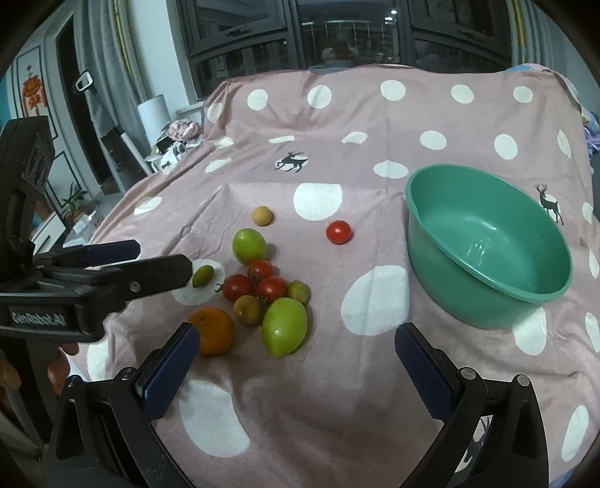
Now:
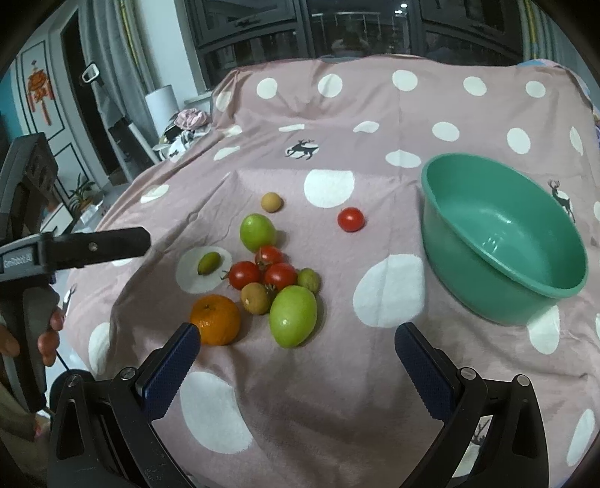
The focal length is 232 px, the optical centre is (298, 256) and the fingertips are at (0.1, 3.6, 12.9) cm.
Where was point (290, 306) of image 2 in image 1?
[282, 316]
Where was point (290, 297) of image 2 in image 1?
[281, 308]
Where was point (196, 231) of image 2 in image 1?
[190, 245]
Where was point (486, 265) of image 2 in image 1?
[467, 275]
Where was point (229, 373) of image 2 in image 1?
[226, 381]
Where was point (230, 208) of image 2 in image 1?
[222, 222]
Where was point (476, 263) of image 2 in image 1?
[458, 273]
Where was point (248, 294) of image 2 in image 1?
[241, 306]
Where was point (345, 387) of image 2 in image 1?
[334, 391]
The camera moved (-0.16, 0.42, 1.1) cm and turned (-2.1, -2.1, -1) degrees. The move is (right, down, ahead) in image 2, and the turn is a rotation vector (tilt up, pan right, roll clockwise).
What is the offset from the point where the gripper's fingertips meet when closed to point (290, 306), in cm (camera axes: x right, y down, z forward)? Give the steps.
Match in image 1: (282, 316)
Lens distortion: small
With the camera's turn undone = (282, 316) rotated by (2.1, 2.1, 1) degrees = (290, 307)
Disparity in y = 307 − 306 = 1 px, too small to triangulate
Estimated depth ≈ 16.6 cm
Right of the camera = (x − centre x) × depth / focal length = (290 − 298) × 16.6 / 232 = -0.6 cm
Down from the camera = (y − centre y) × depth / focal length = (306 − 256) × 16.6 / 232 = 3.6 cm
From the fingertips = (right, down, depth) − fingertips = (-0.6, 3.6, 16.6) − (0.1, 3.6, 12.9) = (-0.7, 0.0, 3.7) cm
If I closed now, would that point be between the fingertips? no
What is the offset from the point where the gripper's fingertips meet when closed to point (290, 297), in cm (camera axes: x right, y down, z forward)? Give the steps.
Match in image 1: (281, 308)
Lens distortion: small
With the camera's turn undone = (281, 308) rotated by (2.1, 2.1, 1) degrees = (289, 299)
Disparity in y = 299 − 297 = 2 px, too small to triangulate
Estimated depth ≈ 17.2 cm
Right of the camera = (x − centre x) × depth / focal length = (290 − 298) × 17.2 / 232 = -0.6 cm
Down from the camera = (y − centre y) × depth / focal length = (297 − 256) × 17.2 / 232 = 3.0 cm
From the fingertips = (right, down, depth) − fingertips = (-0.6, 3.0, 17.2) − (0.1, 3.6, 12.9) = (-0.7, -0.6, 4.3) cm
If I closed now, would that point be between the fingertips? no
